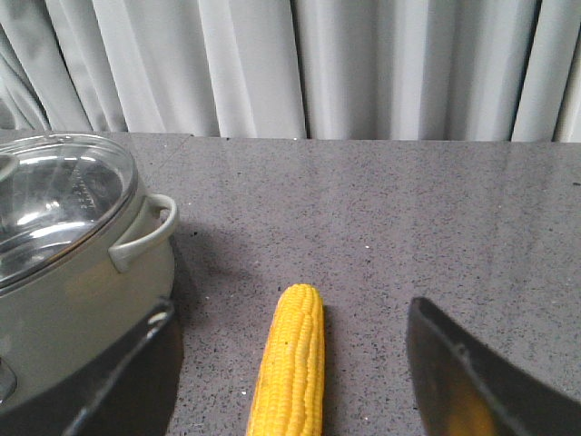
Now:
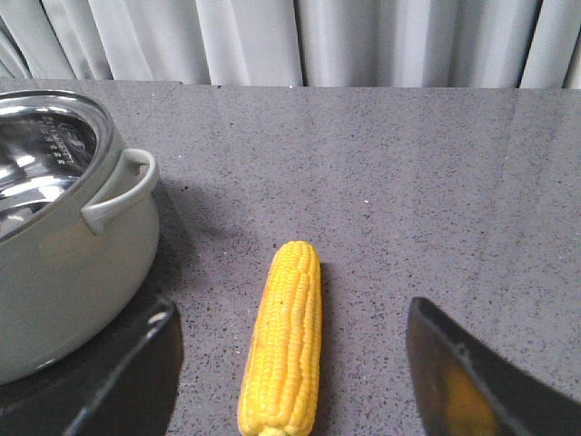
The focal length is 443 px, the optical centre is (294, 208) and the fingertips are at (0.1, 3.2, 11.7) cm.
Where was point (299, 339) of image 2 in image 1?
[303, 378]
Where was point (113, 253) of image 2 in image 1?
[133, 292]
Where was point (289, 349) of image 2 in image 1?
[293, 387]
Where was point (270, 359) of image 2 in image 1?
[276, 397]
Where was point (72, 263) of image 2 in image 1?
[96, 300]
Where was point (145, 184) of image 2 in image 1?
[167, 227]
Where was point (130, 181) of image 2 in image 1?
[151, 224]
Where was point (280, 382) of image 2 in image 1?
[285, 420]
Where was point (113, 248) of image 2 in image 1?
[133, 287]
